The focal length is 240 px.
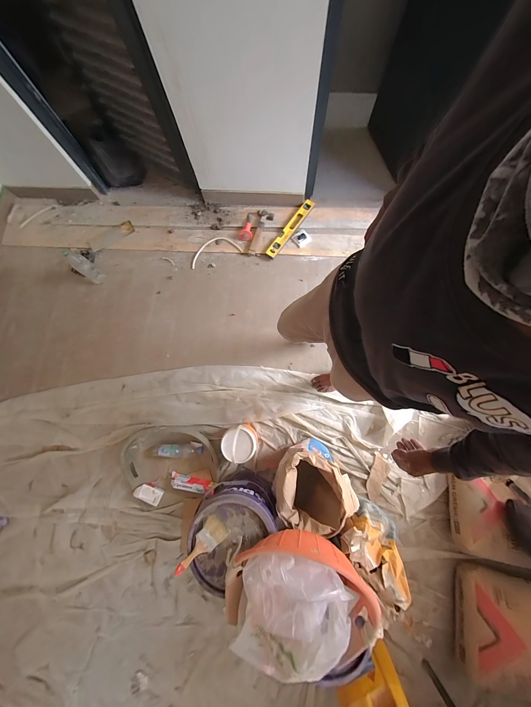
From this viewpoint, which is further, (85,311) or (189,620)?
(85,311)

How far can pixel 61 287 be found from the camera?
145.8cm

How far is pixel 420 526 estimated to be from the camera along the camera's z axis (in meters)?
1.096

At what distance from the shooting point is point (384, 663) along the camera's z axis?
0.861 m

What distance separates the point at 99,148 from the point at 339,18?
1.298 meters

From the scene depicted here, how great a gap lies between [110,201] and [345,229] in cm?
148.0

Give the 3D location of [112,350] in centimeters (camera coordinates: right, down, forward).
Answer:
(-84.9, -1.6, 134.8)

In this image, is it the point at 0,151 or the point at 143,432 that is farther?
the point at 0,151

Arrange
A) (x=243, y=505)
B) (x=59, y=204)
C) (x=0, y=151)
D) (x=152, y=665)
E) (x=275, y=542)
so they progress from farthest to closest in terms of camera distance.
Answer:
(x=59, y=204), (x=0, y=151), (x=152, y=665), (x=243, y=505), (x=275, y=542)

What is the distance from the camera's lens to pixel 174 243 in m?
1.469

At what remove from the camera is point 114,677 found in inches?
41.09

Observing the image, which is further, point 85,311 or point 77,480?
point 85,311

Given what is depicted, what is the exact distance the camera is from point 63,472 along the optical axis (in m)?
1.215

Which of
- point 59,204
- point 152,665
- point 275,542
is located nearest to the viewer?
point 275,542

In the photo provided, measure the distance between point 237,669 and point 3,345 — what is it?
199.9cm

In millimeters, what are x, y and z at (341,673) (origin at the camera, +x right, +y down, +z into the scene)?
(226, 959, 727)

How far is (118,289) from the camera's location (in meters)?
1.429

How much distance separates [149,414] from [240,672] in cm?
119.1

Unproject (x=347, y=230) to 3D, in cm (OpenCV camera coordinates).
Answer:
(49.0, -74.2, 145.7)

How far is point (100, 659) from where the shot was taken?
105.7 cm

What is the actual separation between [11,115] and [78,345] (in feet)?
3.551

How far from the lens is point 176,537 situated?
114.6 cm

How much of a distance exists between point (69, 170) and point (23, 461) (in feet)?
5.285
